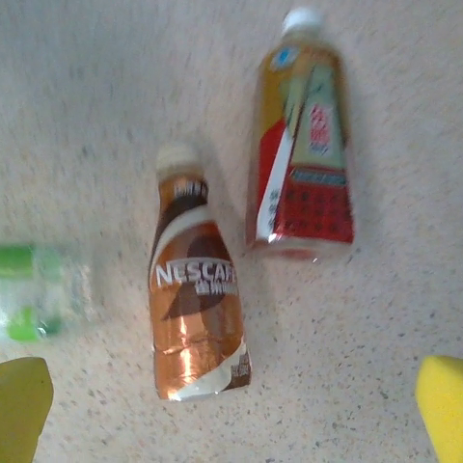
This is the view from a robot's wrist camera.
the bottle at x=197, y=317 offset from gripper (L/R) = Left 0.018 m
the bottle at x=197, y=317 depth along approach from the gripper tips = 0.097 m
